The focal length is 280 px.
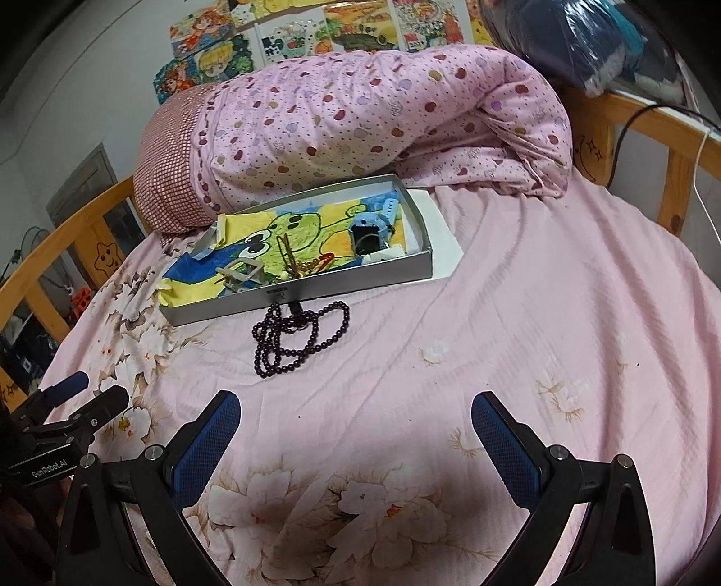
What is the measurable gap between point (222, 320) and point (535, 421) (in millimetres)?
325

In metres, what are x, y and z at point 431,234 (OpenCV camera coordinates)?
(0.098, -0.103, 0.338)

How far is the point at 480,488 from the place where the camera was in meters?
0.130

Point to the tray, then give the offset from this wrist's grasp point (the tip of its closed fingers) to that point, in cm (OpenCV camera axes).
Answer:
[315,290], offset (-4.3, -6.1, 15.7)

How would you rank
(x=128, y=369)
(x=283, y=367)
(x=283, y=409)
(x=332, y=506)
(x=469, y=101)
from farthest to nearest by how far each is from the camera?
(x=469, y=101) → (x=128, y=369) → (x=283, y=367) → (x=283, y=409) → (x=332, y=506)

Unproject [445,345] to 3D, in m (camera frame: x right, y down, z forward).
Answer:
(0.072, 0.025, 0.213)

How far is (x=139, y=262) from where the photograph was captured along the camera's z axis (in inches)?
19.45

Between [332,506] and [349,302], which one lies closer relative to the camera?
[332,506]

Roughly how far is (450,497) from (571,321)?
17.3 centimetres

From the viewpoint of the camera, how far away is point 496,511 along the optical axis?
116 mm

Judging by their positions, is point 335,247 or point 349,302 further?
point 335,247

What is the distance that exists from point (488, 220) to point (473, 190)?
0.115 m

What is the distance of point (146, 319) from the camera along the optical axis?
34.3 cm

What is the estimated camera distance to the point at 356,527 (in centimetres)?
13.1

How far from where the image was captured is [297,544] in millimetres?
125

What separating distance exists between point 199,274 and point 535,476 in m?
0.461

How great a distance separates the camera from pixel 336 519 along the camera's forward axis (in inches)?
5.36

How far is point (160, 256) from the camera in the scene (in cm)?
47.5
